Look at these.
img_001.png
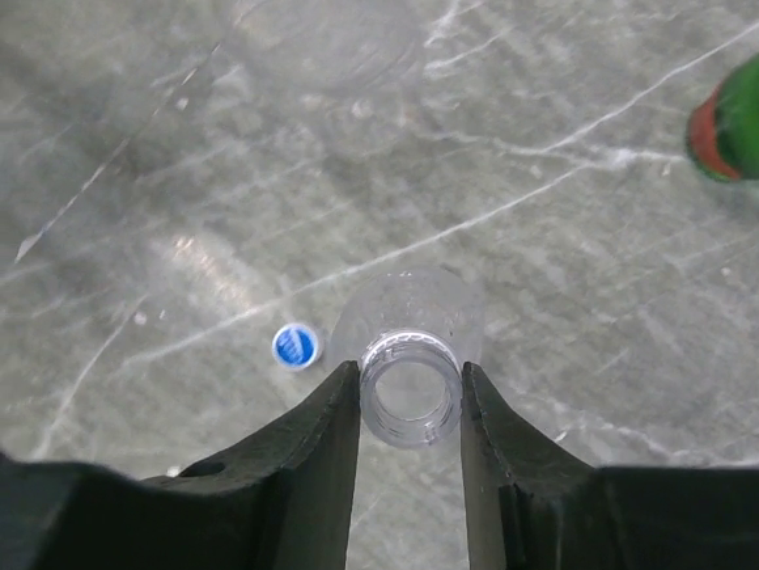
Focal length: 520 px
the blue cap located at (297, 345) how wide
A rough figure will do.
~3 cm
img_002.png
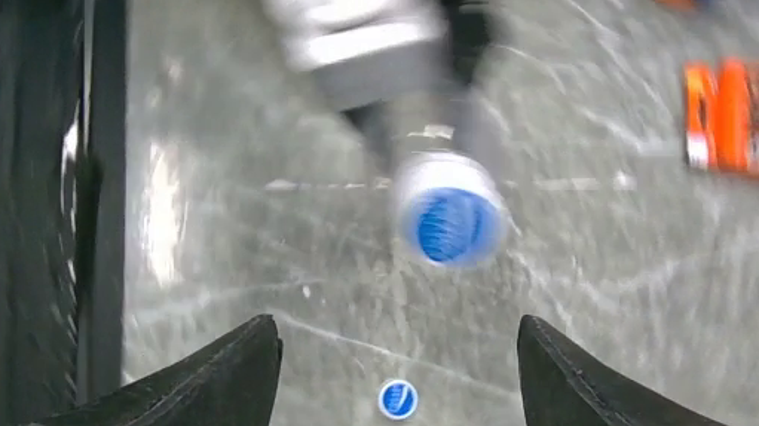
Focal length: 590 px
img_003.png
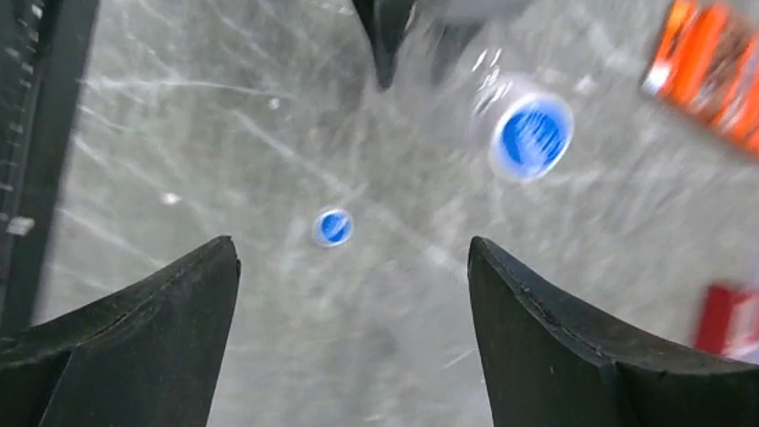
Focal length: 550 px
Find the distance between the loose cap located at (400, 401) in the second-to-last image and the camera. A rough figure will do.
~44 cm
